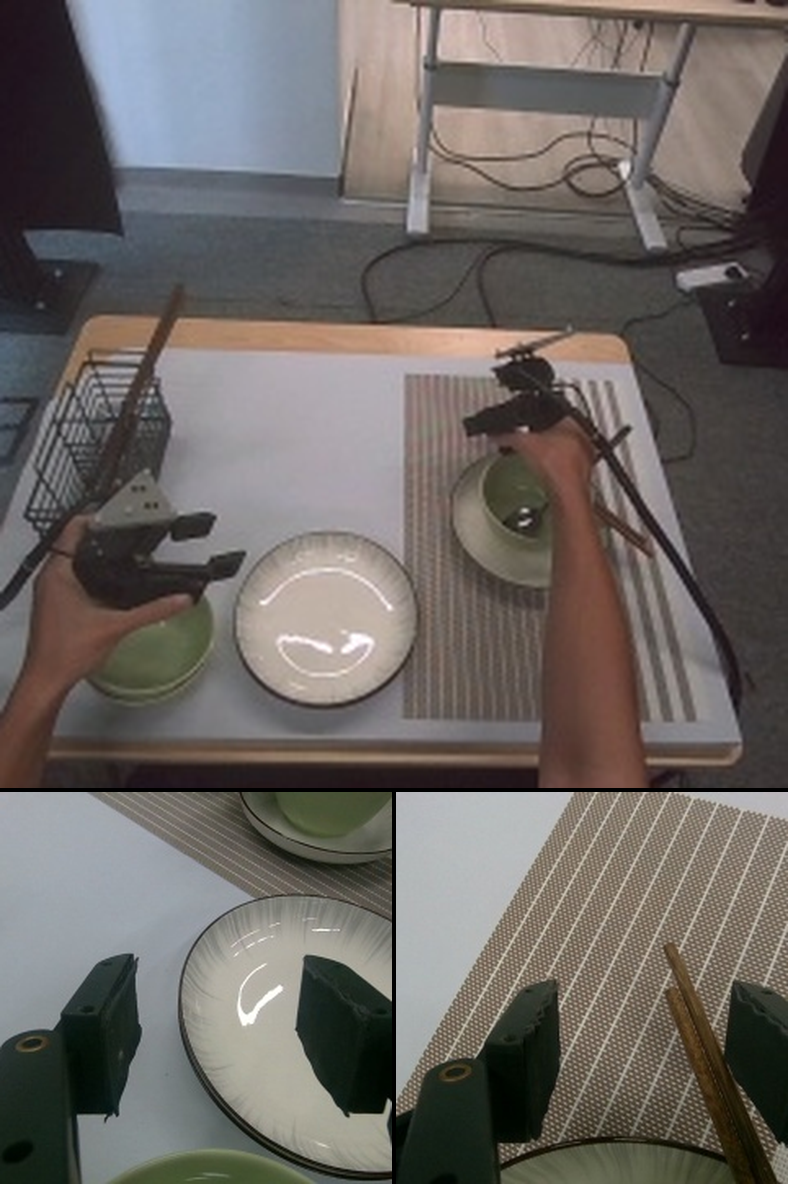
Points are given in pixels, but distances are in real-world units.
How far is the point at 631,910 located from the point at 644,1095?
8.3 cm

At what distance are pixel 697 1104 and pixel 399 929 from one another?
171 mm

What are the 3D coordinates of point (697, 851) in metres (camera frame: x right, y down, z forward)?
(0.051, -0.066, 0.168)

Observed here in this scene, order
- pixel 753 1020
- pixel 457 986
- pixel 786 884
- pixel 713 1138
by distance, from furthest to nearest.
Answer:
pixel 457 986
pixel 786 884
pixel 713 1138
pixel 753 1020

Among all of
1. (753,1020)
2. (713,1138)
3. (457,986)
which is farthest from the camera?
(457,986)

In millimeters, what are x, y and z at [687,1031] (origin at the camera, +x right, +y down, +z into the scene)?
(36, 16, 133)

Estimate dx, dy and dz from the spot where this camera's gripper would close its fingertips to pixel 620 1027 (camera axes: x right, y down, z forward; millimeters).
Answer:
(-3, 11, 40)

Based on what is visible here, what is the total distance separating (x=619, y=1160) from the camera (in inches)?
4.44

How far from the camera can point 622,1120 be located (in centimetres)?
14.1

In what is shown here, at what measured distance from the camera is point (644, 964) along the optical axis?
0.517 feet

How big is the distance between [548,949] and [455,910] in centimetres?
5.8

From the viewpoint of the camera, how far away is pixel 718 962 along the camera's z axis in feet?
0.495

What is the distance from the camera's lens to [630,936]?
0.535ft

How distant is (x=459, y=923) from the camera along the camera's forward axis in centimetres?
18.6

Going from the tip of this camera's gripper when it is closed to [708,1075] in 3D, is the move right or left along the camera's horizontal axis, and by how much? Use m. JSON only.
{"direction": "right", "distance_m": 0.022}

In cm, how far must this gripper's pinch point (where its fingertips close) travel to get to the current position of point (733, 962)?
6.2

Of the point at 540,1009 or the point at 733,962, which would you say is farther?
the point at 733,962

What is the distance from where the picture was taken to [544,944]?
171mm

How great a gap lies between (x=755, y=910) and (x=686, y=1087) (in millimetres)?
83

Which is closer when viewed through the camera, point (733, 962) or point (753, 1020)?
point (753, 1020)

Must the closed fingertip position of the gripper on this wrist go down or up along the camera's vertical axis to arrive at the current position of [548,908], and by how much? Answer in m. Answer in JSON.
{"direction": "up", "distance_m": 0.045}

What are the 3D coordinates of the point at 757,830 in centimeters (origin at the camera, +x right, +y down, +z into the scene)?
(7.9, -7.6, 16.5)

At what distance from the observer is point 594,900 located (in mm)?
172

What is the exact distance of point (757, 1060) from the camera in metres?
0.082

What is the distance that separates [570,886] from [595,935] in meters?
0.031

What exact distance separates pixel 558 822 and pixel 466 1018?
0.113 meters

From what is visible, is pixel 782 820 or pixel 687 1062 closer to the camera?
pixel 687 1062
